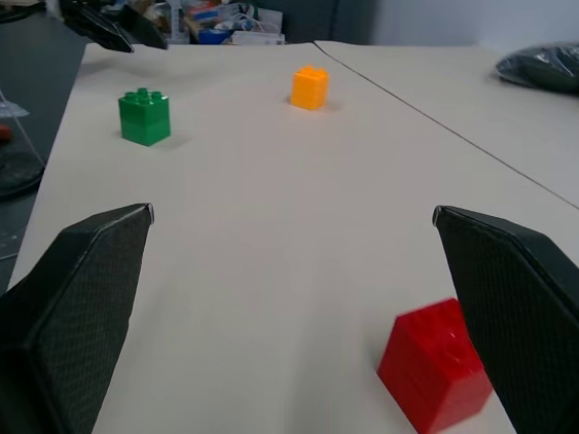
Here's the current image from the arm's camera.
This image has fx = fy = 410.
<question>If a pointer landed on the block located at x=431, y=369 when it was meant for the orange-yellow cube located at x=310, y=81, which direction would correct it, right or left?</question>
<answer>left</answer>
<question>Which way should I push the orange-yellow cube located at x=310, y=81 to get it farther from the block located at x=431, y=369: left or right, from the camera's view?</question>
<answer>left</answer>
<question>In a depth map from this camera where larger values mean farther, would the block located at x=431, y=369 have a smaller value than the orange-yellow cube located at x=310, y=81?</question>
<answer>yes</answer>
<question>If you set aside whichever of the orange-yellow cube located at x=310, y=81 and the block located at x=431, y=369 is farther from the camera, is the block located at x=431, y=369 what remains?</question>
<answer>yes</answer>
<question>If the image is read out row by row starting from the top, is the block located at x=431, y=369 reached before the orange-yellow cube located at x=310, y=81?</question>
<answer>no</answer>
